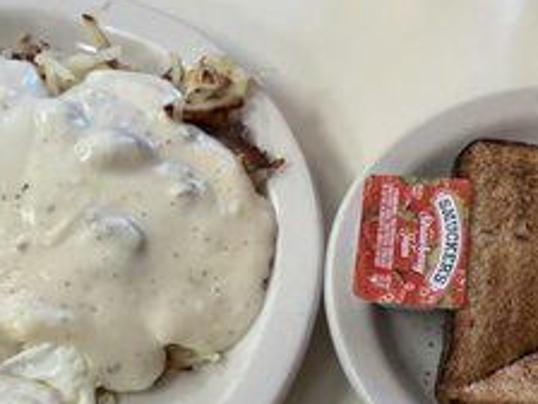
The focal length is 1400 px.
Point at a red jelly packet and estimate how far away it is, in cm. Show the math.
Location: (414, 244)
Endpoints: (409, 306), (416, 181)
Apparent size = √((416 − 409)² + (306 − 181)²) = 125 px
True size ≈ 3.9 cm
Depth = focal length × true size ÷ apparent size = 1400 × 3.9 ÷ 125 = 43.7 cm
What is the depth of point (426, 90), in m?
0.527
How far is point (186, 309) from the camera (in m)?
0.444
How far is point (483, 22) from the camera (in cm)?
54.4
